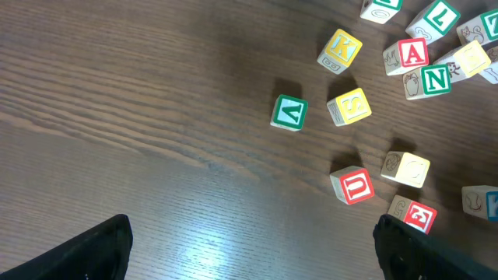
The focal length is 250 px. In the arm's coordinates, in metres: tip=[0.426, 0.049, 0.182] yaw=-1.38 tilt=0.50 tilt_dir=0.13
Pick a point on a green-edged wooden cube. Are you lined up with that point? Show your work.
Green-edged wooden cube: at (291, 106)
Where the gripper would land: (243, 178)
Gap right in the image: about 0.047 m
Gap up in the image: about 0.076 m
Image right, in the arm's axes = (cos(yaw), sin(yaw)) = (cos(-1.38), sin(-1.38)) = (0.190, -0.982)
Image up, in the arm's axes = (-sin(yaw), cos(yaw)) = (0.982, 0.190)
Move = gap right * image right + gap up * image up = 0.047 * (0.190, -0.982) + 0.076 * (0.982, 0.190) = (0.084, -0.032) m
Target = tip + move = (0.426, 0.049) + (0.084, -0.032) = (0.510, 0.017) m
Length of the move = sqrt(0.084^2 + (-0.032)^2) = 0.090 m
Lined up (within 0.02 m)? 0.090 >= 0.02, so no
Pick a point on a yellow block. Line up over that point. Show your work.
Yellow block: at (343, 47)
Where the gripper would land: (243, 178)
Gap right in the image: about 0.101 m
Gap up in the image: about 0.138 m
Image right, in the arm's axes = (cos(yaw), sin(yaw)) = (cos(-1.38), sin(-1.38)) = (0.190, -0.982)
Image up, in the arm's axes = (-sin(yaw), cos(yaw)) = (0.982, 0.190)
Move = gap right * image right + gap up * image up = 0.101 * (0.190, -0.982) + 0.138 * (0.982, 0.190) = (0.155, -0.073) m
Target = tip + move = (0.426, 0.049) + (0.155, -0.073) = (0.581, -0.024) m
Length of the move = sqrt(0.155^2 + (-0.073)^2) = 0.171 m
Lined up before the move (within 0.02 m)? 0.171 >= 0.02, so no
